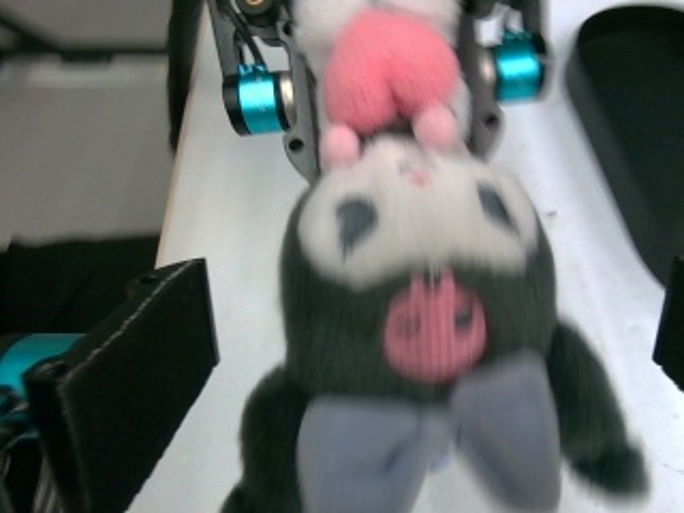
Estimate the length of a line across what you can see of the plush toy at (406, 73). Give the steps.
Real span ≈ 2.5 cm
Edge pixels: (321, 82), (457, 69)
Span in pixels = sqrt((457 - 321)^2 + (82 - 69)^2) = 137 px
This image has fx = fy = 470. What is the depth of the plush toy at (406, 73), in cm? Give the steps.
Depth = focal length * real span / span in pixels = 470 * 2.5 / 137 = 8.6 cm
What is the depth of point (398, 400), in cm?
6.6
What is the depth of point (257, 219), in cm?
31.3
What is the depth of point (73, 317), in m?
0.399
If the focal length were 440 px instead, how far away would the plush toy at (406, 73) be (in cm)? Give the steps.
Depth = focal length * real span / span in pixels = 440 * 2.5 / 137 = 8.0 cm
